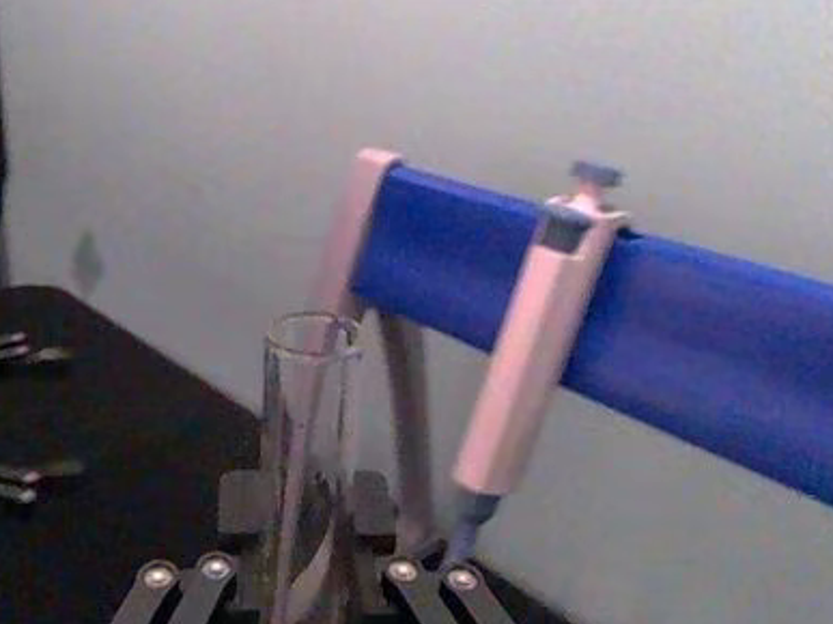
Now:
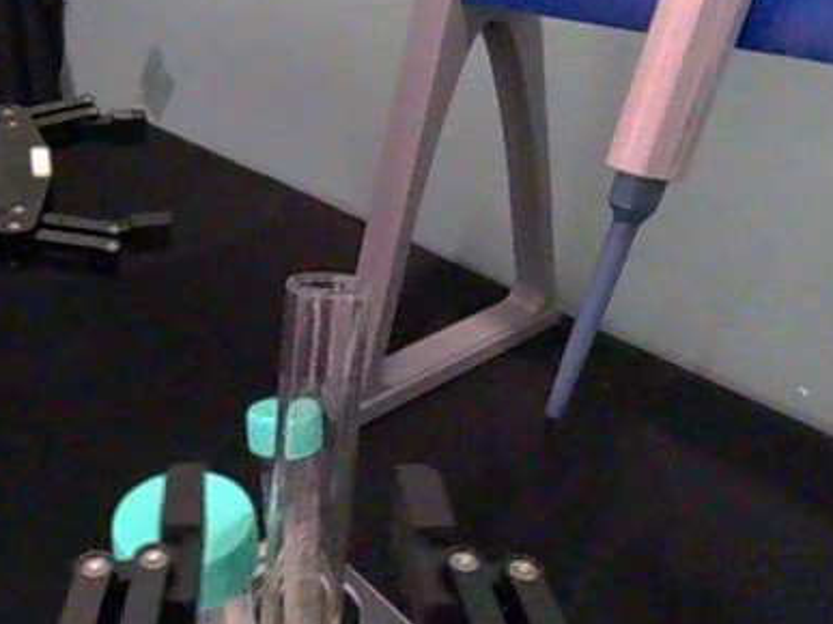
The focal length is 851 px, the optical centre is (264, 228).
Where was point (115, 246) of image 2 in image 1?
[29, 495]
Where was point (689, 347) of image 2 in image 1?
[550, 586]
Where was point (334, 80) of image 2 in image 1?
[251, 294]
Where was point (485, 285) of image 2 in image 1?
hidden
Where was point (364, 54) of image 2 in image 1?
[279, 276]
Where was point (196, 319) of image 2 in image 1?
[104, 531]
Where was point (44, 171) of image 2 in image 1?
out of view
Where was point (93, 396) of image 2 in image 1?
out of view
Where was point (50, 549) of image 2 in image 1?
out of view
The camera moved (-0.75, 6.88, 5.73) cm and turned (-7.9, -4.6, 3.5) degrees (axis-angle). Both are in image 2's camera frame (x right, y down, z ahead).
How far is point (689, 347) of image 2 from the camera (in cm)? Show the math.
Same point in image 1: (550, 586)
Lens distortion: small
With the camera's turn undone = (550, 586) rotated by (7.9, 4.6, -3.5) degrees = (631, 444)
Disparity in y = 444 - 347 = 97 px
Pixels from centre = 444 - 228 = 216 px
Depth = (focal length * move down - pixels from centre * move ahead) / disparity = (851 * 6.88 - 216 * 5.73) / 97 = (5854.88 - 1237.68) / 97 = 4617.2 / 97 = 47.6 cm
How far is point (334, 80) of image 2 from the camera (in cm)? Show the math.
Same point in image 1: (251, 294)
Lens distortion: small
With the camera's turn undone = (251, 294) rotated by (7.9, 4.6, -3.5) degrees = (320, 175)
Disparity in y = 175 - 80 = 95 px
Pixels from centre = 175 - 228 = -53 px
Depth = (focal length * move down - pixels from centre * move ahead) / disparity = (851 * 6.88 - (-53) * 5.73) / 95 = (5854.88 - (-303.69)) / 95 = 6158.57 / 95 = 64.8 cm
